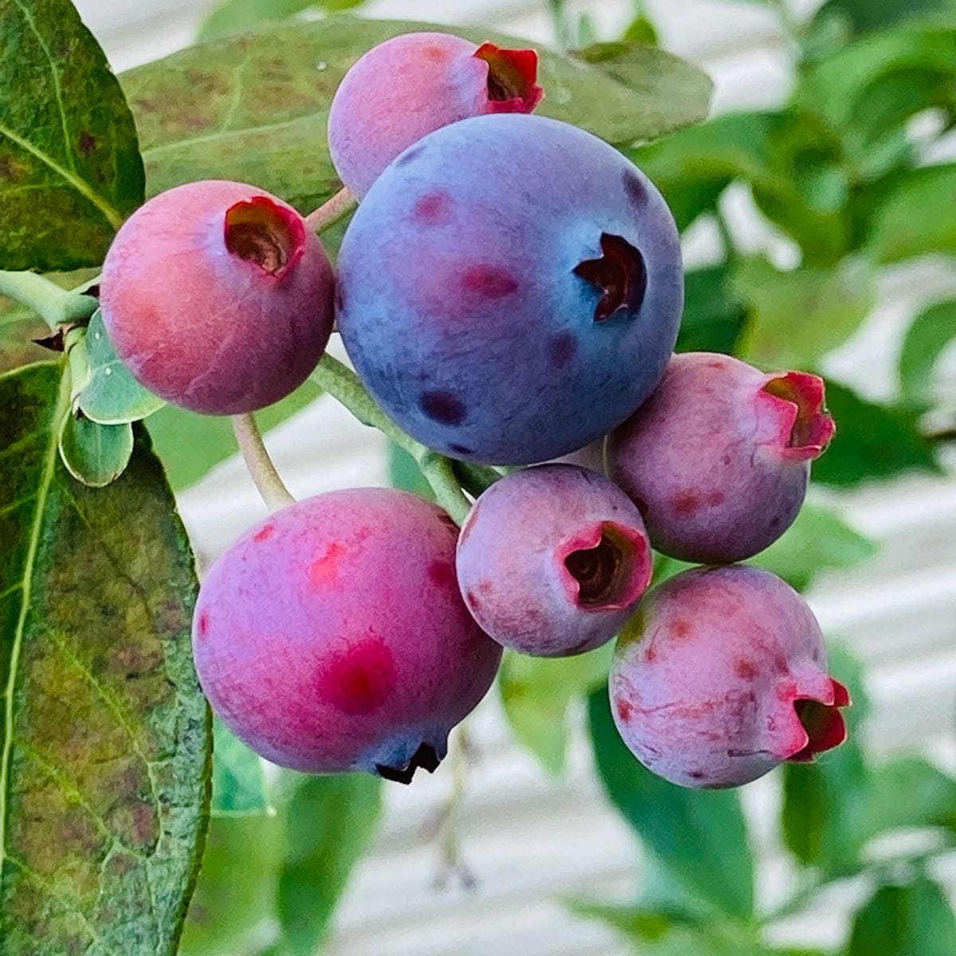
1. Looking at this photo, what's the depth of the unripe pink blueberry at column 342, row 635? Reply in plain English.
8.4 centimeters or so.
2. what is distance of the green stem at column 378, row 420 to the camera
Reply in plain English.
Looks like 9.2 centimeters.
3. please estimate depth for the ripe blue blueberry at column 510, row 288
Reply in plain English.
It's 7.9 centimeters away.
4. What's the distance from my viewpoint to the berry cluster? Reply in plain English.
It's about 8.0 centimeters away.
